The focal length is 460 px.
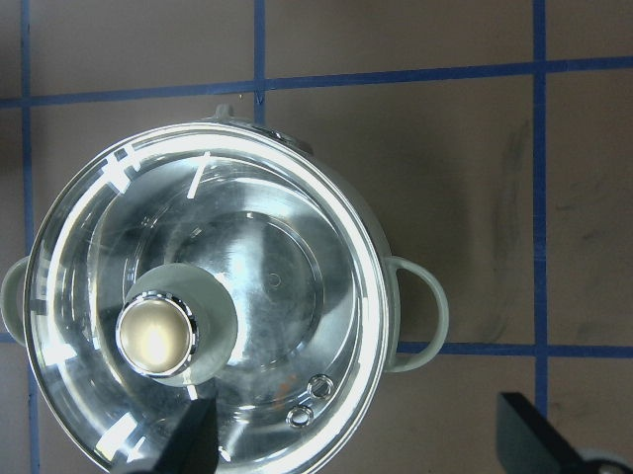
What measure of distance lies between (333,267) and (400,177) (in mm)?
106

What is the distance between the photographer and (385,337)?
0.889 ft

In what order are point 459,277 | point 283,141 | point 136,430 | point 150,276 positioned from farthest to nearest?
point 459,277 > point 136,430 > point 283,141 > point 150,276

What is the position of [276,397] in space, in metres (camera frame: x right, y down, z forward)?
(-0.035, 0.125, 0.350)

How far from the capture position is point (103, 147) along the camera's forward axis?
444 millimetres

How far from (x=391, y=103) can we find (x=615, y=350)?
278 millimetres

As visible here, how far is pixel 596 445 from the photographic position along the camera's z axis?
0.375 meters

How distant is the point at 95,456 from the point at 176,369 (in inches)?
4.98

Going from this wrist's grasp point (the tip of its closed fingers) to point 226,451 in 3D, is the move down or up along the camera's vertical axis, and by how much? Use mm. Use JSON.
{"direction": "down", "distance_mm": 90}

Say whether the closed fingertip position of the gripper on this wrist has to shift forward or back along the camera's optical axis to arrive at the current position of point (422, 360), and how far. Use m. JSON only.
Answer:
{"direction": "forward", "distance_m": 0.120}

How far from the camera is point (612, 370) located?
373mm

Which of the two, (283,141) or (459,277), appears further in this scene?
(459,277)

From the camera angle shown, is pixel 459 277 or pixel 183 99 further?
pixel 183 99

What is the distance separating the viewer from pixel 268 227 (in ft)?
1.210

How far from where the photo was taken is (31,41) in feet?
1.491

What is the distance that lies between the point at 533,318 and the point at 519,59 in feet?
0.713

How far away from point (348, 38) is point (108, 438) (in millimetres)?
366

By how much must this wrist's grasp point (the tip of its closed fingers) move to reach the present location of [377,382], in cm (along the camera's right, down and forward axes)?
(2.1, 2.8, 10.9)

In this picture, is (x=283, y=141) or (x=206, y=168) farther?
(x=206, y=168)

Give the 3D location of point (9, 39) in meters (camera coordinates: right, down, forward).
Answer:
(-0.317, -0.197, 0.459)

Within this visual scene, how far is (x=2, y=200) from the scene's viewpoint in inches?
18.24

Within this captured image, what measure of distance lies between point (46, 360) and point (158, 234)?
0.383ft

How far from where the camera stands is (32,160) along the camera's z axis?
0.457m

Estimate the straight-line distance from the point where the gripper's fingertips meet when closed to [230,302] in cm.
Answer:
11.7

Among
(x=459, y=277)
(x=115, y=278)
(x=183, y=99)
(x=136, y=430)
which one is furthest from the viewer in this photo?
(x=183, y=99)

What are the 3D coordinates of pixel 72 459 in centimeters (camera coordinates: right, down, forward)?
(-25.0, 22.7, 45.5)

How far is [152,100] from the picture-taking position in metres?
0.435
